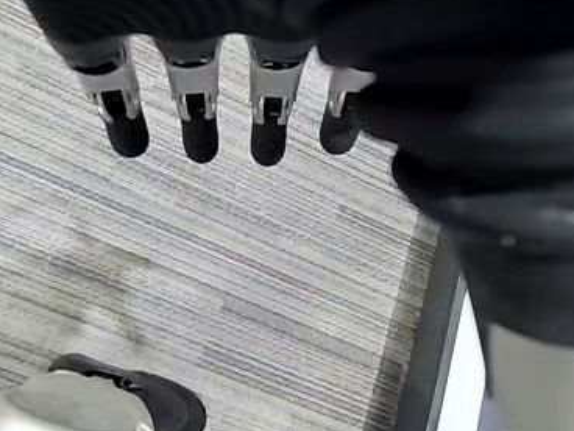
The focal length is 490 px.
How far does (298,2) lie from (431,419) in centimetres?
53.3

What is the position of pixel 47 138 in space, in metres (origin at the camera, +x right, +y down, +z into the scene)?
(-0.291, -0.093, 0.570)

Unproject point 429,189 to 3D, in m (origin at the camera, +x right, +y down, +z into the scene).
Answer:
(0.018, -0.003, 0.063)

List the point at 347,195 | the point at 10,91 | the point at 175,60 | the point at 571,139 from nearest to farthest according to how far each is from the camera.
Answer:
the point at 571,139, the point at 175,60, the point at 10,91, the point at 347,195

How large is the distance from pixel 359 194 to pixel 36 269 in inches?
17.01

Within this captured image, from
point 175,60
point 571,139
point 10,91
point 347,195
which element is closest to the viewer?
point 571,139

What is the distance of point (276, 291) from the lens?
2.070ft

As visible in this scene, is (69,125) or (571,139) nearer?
(571,139)

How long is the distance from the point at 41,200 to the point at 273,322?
321 mm

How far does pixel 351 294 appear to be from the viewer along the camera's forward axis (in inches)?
26.23

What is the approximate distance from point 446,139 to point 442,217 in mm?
11

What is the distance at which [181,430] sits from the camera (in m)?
0.54

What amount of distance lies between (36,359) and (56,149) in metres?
0.25

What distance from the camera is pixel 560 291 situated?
0.202 feet

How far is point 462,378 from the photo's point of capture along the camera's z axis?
0.53m

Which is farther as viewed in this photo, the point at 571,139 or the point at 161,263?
the point at 161,263

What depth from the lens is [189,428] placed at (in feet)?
1.80

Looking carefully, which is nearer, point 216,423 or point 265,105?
point 265,105

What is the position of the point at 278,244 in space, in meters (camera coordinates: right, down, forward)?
(-0.013, 0.039, 0.644)

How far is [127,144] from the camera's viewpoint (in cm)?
18.4

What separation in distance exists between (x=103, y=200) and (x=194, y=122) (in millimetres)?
434

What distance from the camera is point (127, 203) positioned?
586 millimetres

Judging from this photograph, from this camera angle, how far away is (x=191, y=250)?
0.60m
